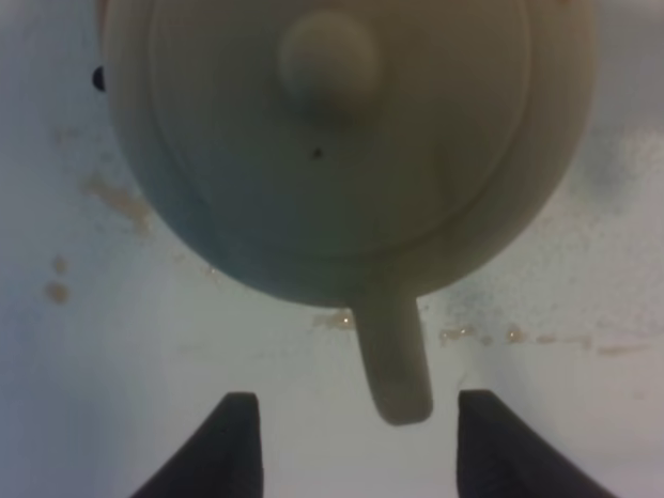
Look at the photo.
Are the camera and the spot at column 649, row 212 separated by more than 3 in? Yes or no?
yes

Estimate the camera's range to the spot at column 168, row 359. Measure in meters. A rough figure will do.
0.19 m

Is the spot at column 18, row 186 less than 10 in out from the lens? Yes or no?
yes

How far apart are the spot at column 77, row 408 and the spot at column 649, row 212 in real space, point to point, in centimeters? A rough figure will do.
17 cm

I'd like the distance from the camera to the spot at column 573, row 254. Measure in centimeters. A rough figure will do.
17 cm

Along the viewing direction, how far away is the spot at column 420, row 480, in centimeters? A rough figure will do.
20 cm

